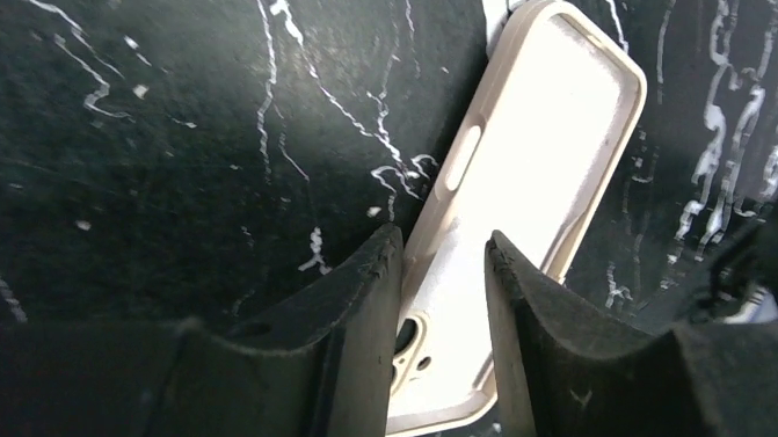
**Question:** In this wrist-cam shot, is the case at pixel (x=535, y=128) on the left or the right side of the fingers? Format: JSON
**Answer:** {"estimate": "right"}

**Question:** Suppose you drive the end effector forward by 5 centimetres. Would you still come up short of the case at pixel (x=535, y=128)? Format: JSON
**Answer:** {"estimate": false}

